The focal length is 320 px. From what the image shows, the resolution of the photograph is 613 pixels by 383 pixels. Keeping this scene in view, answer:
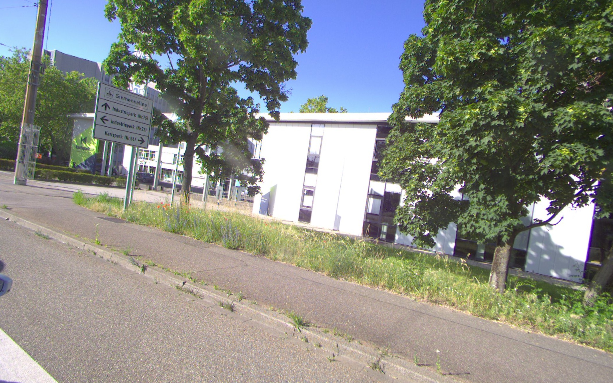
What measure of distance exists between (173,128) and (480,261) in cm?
1772

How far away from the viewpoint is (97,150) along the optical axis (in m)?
45.0

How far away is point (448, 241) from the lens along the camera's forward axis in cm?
1924

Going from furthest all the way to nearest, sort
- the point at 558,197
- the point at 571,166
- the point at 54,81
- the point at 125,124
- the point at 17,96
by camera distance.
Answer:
the point at 54,81 → the point at 17,96 → the point at 125,124 → the point at 558,197 → the point at 571,166

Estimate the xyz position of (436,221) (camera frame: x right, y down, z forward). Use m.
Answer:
(3.80, 0.61, 9.28)

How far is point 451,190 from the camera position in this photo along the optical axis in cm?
867

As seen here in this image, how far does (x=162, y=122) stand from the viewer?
1399 cm

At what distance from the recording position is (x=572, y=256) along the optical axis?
16154 millimetres

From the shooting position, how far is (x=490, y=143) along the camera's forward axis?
4962 millimetres

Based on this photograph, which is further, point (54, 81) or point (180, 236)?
point (54, 81)

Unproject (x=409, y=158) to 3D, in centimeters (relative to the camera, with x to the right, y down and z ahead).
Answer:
(310, -123, 963)

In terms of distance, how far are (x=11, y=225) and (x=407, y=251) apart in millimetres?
15500

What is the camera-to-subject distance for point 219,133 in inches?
566

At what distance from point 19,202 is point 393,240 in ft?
65.8

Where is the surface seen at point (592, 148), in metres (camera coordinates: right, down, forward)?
(4.09, -0.71, 4.52)

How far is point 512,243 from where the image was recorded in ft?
26.0

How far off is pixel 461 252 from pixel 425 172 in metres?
12.4

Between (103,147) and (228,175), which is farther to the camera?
(103,147)

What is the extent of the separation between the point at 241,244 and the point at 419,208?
5.02 metres

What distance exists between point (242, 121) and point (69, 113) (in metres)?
47.6

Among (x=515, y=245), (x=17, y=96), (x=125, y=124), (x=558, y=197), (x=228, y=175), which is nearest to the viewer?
(x=558, y=197)

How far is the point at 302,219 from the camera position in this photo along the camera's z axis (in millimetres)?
28342
